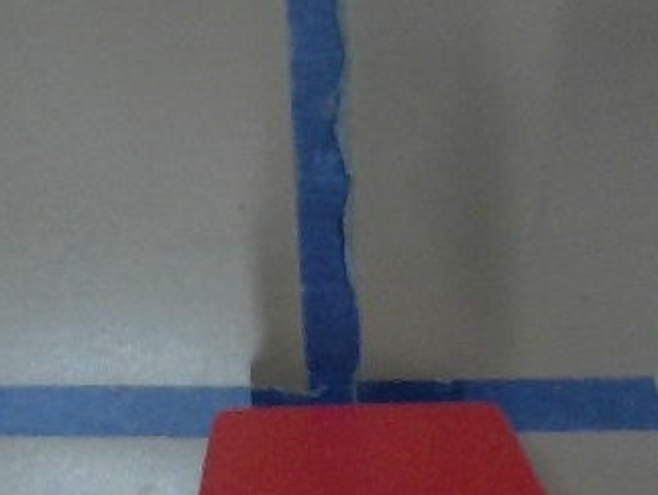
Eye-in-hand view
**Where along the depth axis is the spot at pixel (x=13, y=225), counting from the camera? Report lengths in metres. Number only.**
0.164

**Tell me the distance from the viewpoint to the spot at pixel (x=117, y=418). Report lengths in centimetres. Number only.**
17.0

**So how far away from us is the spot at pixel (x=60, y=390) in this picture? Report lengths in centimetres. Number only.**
17.0

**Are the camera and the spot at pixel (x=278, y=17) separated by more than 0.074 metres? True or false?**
True

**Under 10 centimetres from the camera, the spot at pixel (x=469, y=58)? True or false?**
False

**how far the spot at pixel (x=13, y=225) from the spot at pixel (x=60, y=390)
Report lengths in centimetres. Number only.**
3.1

